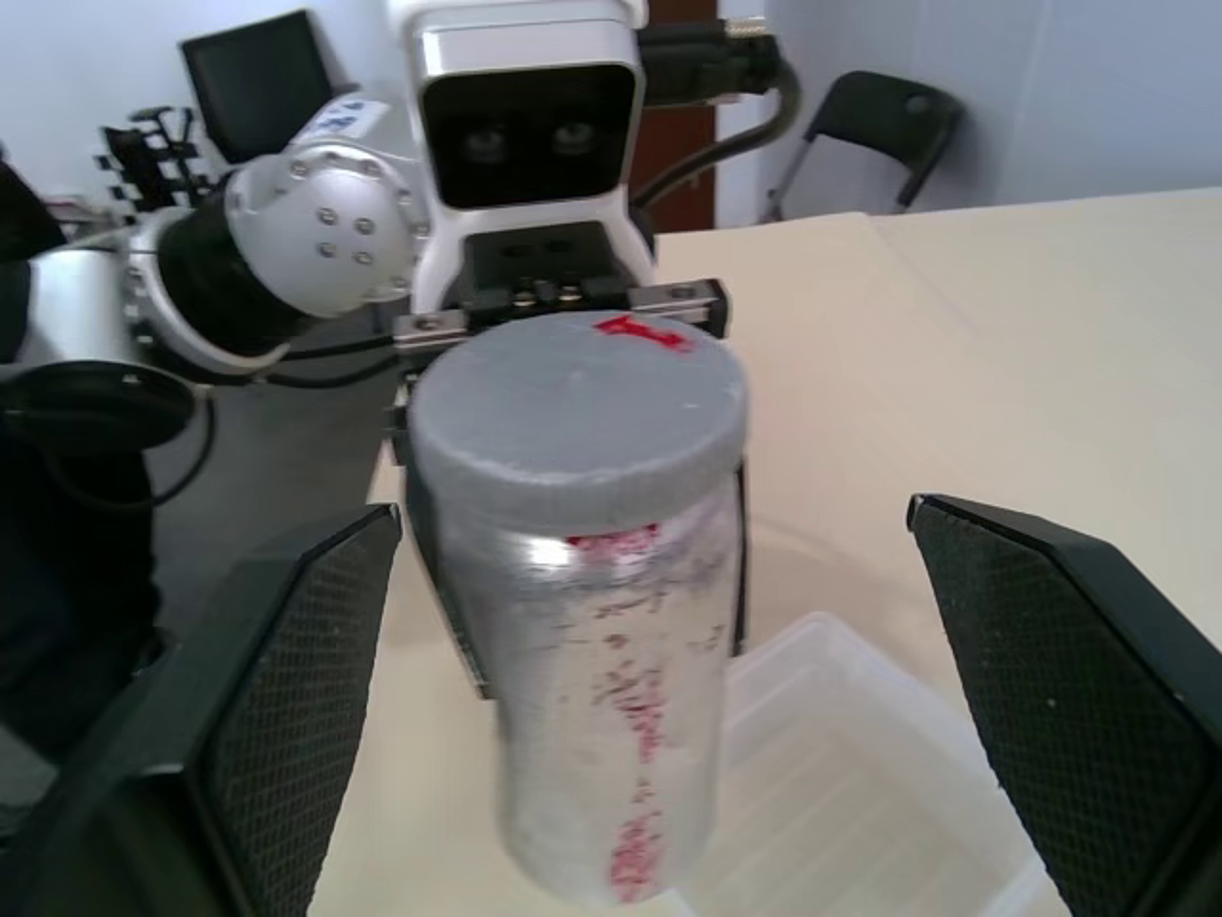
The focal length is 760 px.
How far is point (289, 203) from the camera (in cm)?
23.4
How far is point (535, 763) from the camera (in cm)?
12.3
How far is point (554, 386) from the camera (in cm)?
10.7
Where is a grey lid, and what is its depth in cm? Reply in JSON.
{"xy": [558, 425], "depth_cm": 9.8}
